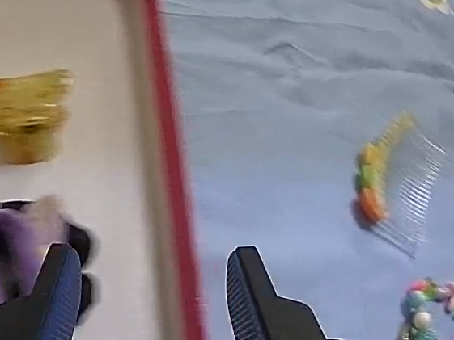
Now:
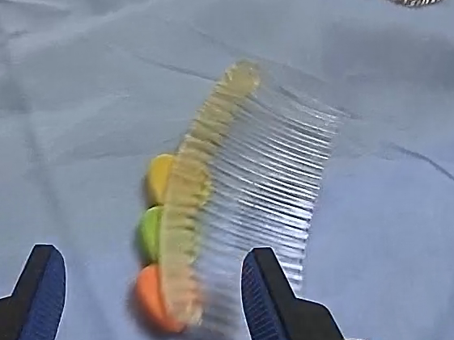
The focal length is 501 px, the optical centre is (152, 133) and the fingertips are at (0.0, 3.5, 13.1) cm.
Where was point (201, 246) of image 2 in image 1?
[387, 191]
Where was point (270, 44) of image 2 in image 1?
[415, 111]
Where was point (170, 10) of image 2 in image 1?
[369, 80]
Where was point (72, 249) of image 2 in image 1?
[328, 174]
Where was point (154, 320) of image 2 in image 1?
[371, 213]
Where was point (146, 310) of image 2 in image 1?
[367, 207]
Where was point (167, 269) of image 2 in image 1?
[376, 191]
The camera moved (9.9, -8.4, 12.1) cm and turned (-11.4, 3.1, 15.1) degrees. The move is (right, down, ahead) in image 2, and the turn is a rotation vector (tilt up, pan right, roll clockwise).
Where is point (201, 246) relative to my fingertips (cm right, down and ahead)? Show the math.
Same point in image 1: (387, 191)
Lens distortion: large, but it has little effect on this depth
Without the rotation = (387, 191) rotated by (11.4, -3.1, -15.1) degrees = (351, 33)
Shift in y = 33 - 246 = -213 px
Pixels from centre = 33 - 133 = -100 px
Depth = (focal length * move down - pixels from centre * move ahead) / shift = (501 * (-8.4) - (-100) * 12.1) / (-213) = (-4208.4 - (-1210)) / (-213) = -2998.4 / (-213) = 14.1 cm
Right of the camera = (x - centre x) * depth / focal length = (201 - 152) * 14.1 / 501 = 1.4 cm
Down from the camera = (y - centre y) * depth / focal length = (246 - 133) * 14.1 / 501 = 3.2 cm
From the fingertips = (right, down, depth) - fingertips = (1.4, 3.2, 14.1) - (0.0, 3.5, 13.1) = (1.4, -0.3, 1.0) cm
Between the fingers? maybe
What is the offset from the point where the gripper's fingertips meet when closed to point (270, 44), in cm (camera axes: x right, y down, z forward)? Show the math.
Same point in image 1: (415, 111)
Lens distortion: too large to triangulate
Depth: about 17.9 cm
Right of the camera: about 4.4 cm
Down from the camera: about -3.3 cm
From the fingertips = (right, down, depth) - fingertips = (4.4, -3.3, 17.9) - (0.0, 3.5, 13.1) = (4.4, -6.8, 4.8) cm
Between the fingers? no
